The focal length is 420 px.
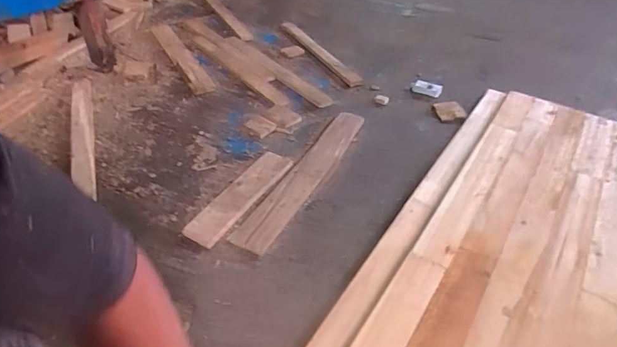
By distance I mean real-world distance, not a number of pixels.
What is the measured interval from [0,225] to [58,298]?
0.201 ft

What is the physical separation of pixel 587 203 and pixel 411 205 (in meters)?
0.346

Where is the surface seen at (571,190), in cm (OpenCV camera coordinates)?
(52.5, 3.5, 85.1)

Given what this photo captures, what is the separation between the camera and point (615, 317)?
2.046ft

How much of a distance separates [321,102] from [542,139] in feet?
1.745

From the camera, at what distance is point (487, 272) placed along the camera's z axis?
67.3cm

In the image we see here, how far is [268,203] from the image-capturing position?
797mm

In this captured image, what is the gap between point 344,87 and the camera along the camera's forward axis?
1210 mm

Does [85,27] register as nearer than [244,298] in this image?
No

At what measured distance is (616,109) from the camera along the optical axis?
122.5 cm

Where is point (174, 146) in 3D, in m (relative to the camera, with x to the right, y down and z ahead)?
(-0.312, -0.061, 0.960)

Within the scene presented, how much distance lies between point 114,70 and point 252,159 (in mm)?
643

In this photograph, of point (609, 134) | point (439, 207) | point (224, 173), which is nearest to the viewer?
point (439, 207)

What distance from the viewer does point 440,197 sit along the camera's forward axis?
0.812 meters

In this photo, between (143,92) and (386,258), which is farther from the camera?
(143,92)

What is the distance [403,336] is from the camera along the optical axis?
1.896 feet

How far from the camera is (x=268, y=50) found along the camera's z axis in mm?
1411

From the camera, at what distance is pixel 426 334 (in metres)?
0.581

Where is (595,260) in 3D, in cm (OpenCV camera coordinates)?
(47.9, 14.7, 71.0)

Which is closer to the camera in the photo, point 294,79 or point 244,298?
point 244,298

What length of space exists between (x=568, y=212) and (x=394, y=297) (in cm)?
41.7

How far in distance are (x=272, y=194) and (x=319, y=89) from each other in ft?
1.563

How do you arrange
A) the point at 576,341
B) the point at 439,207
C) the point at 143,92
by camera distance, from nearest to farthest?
the point at 576,341
the point at 439,207
the point at 143,92
